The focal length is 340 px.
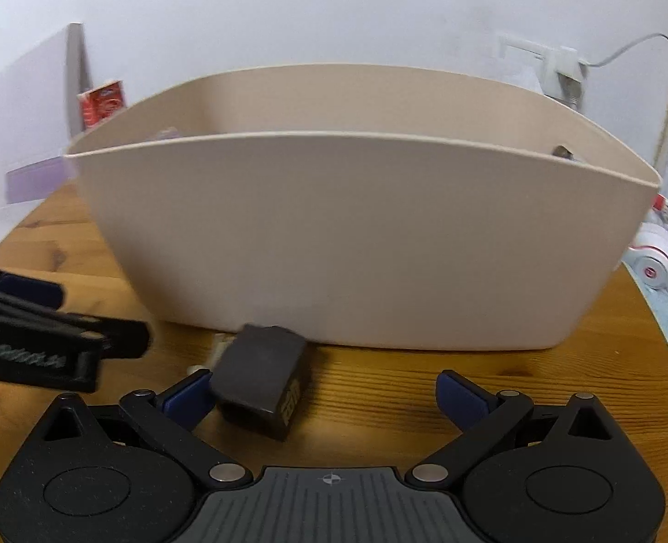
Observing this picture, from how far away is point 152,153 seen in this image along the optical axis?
99 millimetres

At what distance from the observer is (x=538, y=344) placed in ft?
0.51

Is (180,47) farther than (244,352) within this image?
Yes

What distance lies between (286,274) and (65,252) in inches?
10.85

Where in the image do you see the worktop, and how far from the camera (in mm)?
[380,393], 156 mm

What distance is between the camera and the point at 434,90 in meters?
0.25

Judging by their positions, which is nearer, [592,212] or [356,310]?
[592,212]

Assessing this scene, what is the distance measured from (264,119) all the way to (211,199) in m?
0.20

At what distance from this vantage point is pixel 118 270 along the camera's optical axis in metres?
0.23

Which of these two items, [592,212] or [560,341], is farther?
[560,341]

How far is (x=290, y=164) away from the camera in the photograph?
3.80 inches

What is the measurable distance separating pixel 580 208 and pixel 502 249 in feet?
0.11

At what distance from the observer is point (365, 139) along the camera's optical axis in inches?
3.49

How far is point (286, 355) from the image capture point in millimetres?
138

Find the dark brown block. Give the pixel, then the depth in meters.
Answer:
[261,375], 0.130 meters

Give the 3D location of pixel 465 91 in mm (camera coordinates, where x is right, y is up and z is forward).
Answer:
(108, 150, 241)

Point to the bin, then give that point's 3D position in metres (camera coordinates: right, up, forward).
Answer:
[357, 246], at (0.008, 0.009, 0.116)

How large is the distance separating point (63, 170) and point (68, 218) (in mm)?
376

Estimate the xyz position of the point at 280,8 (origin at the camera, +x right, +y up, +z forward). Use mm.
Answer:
(-82, 417, 420)

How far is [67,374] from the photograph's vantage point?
3.57 inches
